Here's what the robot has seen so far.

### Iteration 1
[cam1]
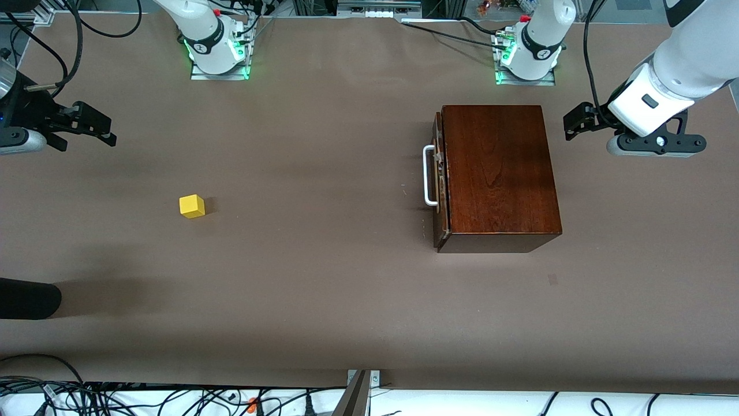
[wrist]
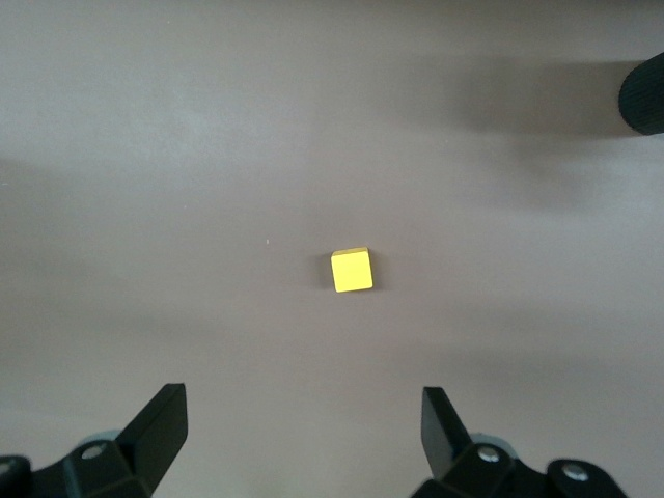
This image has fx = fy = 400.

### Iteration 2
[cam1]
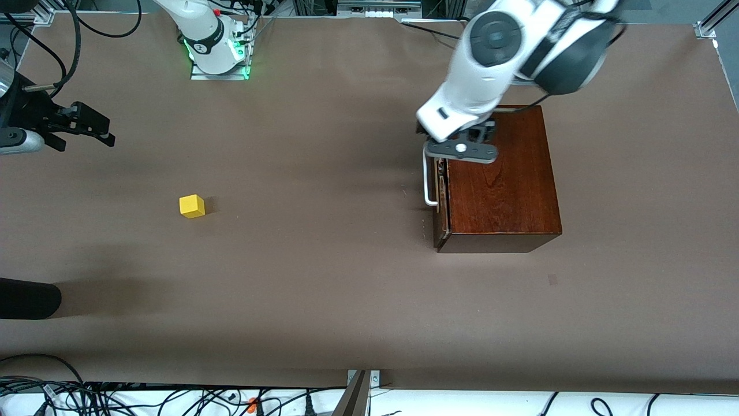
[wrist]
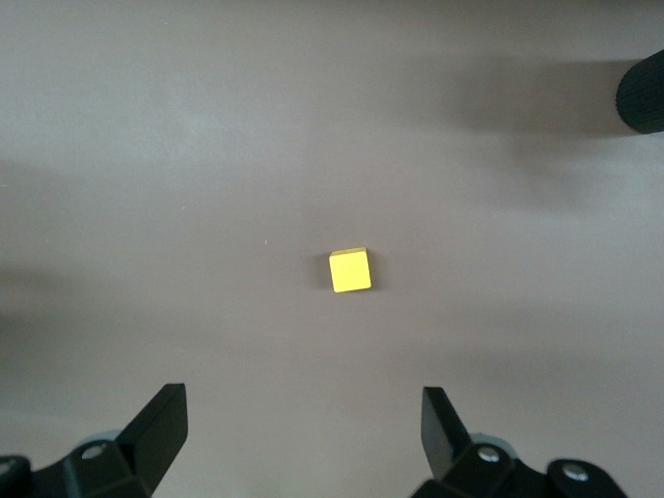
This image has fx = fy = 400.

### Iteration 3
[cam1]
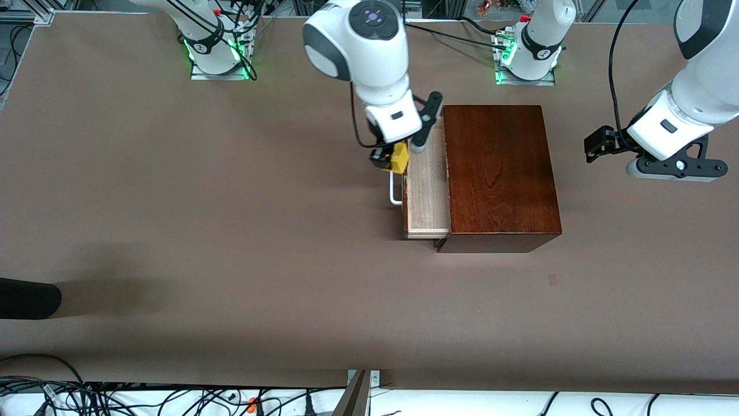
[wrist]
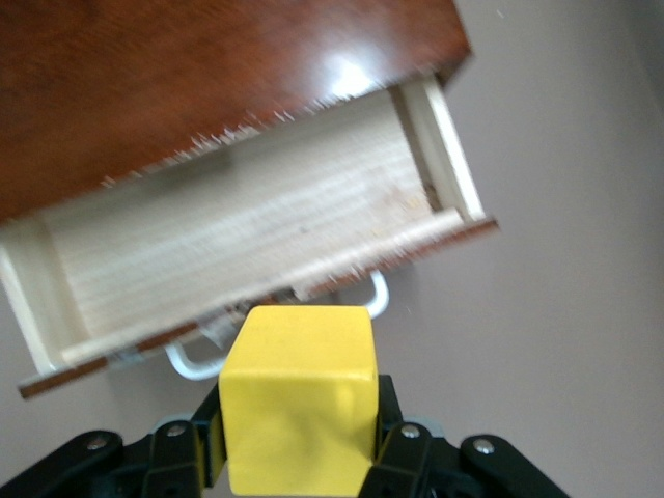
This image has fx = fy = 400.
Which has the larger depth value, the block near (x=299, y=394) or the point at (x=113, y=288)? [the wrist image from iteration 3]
The point at (x=113, y=288)
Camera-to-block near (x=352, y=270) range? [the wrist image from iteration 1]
About 53.2 centimeters
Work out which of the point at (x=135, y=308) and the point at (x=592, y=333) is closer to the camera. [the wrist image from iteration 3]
The point at (x=135, y=308)
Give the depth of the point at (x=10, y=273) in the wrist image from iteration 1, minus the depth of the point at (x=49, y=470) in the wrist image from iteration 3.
52.2 centimeters
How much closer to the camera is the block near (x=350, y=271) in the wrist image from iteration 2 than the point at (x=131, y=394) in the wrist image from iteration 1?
10.3 centimeters
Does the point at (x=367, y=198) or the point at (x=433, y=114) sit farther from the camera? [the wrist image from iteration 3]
The point at (x=367, y=198)
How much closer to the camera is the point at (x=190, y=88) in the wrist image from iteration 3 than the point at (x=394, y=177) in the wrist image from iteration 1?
32.6 centimeters
